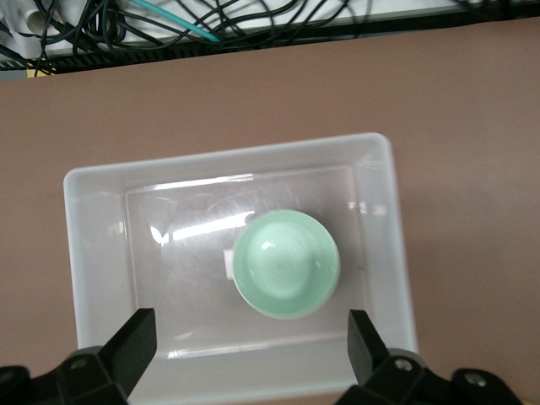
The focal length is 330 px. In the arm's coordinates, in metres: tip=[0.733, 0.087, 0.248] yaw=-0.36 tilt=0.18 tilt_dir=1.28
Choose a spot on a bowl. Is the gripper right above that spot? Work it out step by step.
Bowl: at (285, 257)
Where the gripper would land: (267, 272)
Error right in the picture ≈ 0.023 m
Error up in the picture ≈ 0.019 m
Picture right, in the arm's axes = (cos(yaw), sin(yaw)) = (cos(-0.36), sin(-0.36)) = (0.936, -0.352)
Picture up, in the arm's axes = (-sin(yaw), cos(yaw)) = (0.352, 0.936)
Move = error right · picture right + error up · picture up = 0.023 · (0.936, -0.352) + 0.019 · (0.352, 0.936) = (0.028, 0.010) m
New position = tip + move = (0.733, 0.087) + (0.028, 0.010) = (0.761, 0.097) m
Distance to move = √(0.028² + 0.010²) = 0.030 m
Lined up (within 0.02 m)? 0.030 ≥ 0.02, so no
